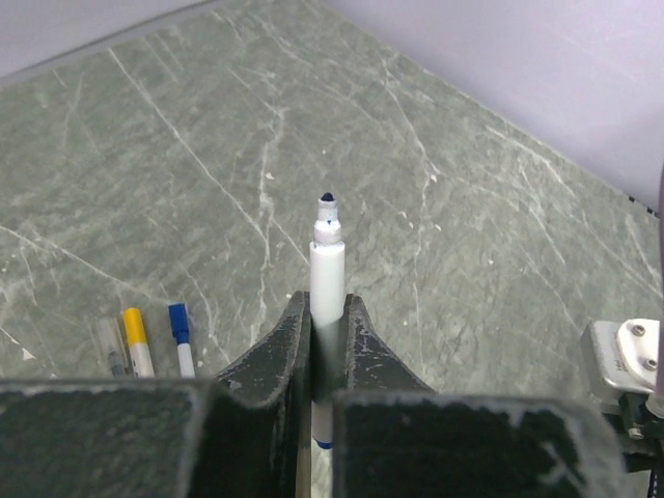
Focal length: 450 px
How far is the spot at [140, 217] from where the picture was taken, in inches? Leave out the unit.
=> 16.1
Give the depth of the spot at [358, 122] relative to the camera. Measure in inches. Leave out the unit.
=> 21.9
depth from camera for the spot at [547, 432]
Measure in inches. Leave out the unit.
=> 1.2
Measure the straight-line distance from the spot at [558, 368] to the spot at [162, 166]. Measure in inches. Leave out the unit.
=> 17.0
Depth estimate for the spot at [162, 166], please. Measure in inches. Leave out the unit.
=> 17.6
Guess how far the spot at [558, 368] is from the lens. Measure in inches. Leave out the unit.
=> 16.4
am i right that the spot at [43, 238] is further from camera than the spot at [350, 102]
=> No
